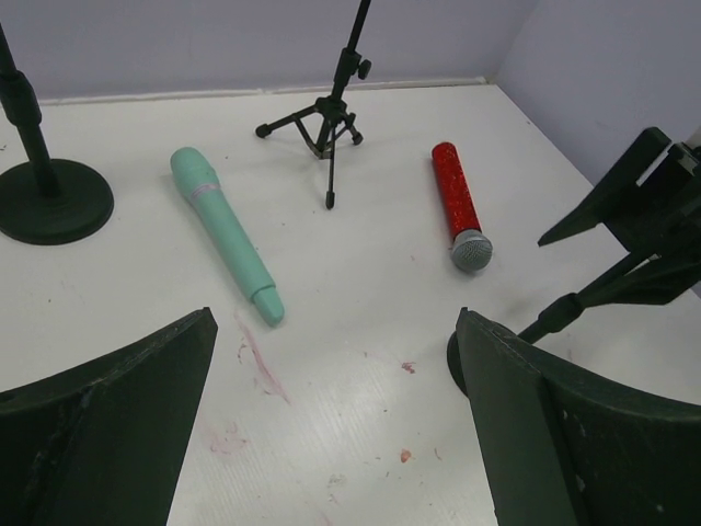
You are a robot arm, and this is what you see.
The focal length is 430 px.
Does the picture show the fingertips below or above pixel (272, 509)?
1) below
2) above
2
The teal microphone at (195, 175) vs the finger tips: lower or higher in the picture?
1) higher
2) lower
1
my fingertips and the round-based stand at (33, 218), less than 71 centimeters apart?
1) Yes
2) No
1
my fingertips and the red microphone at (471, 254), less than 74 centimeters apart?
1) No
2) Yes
2
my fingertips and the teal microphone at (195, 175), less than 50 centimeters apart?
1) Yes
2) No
1
